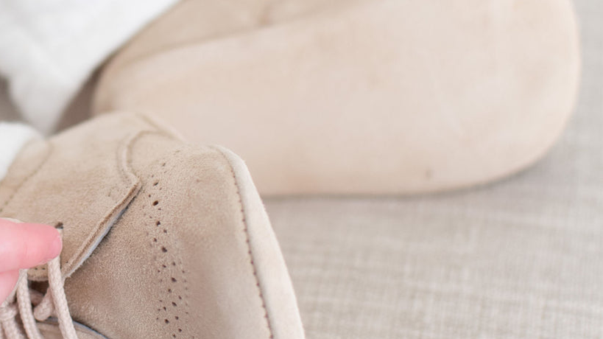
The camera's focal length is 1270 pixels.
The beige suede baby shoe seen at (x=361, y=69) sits 29.5 cm from the camera.
